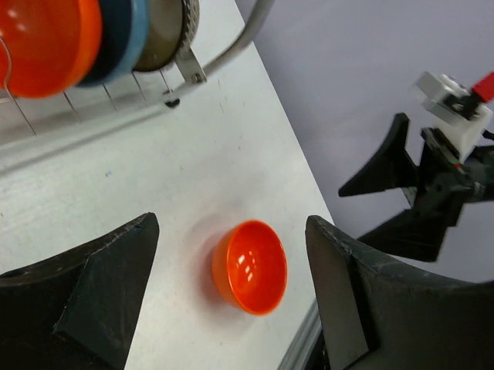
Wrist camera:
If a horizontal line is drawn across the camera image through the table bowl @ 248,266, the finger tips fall above it.
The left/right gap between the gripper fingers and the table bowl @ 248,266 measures 0.015 meters to the right.
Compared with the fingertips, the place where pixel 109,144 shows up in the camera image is higher.
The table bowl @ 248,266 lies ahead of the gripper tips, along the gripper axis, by 0.091 meters.
